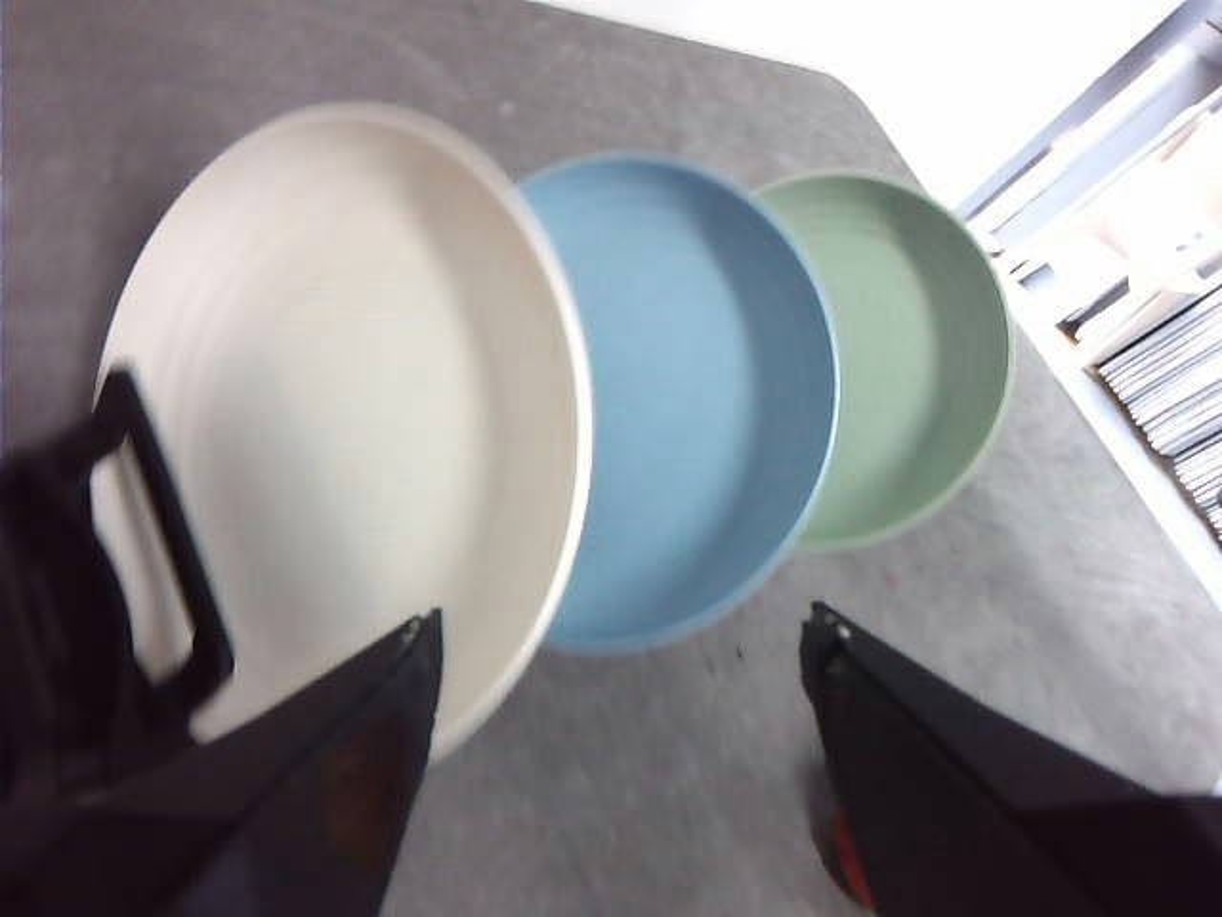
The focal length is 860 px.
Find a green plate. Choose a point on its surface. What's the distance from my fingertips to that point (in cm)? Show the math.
Where the fingertips would meet: at (625, 635), depth ≈ 13.3 cm
Green plate: at (913, 300), depth ≈ 46.4 cm
Forward = object depth − fingertip depth = 46.4 − 13.3 = 33.1 cm
Right of the fingertips ≈ 15.4 cm
Down from the fingertips ≈ -11.2 cm
Total distance = √(forward² + right² + down²) = √(33.1² + 15.4² + (-11.2)²) = 38.2 cm
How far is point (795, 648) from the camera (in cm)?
49.7
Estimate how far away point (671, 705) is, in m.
0.426
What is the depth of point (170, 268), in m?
0.304
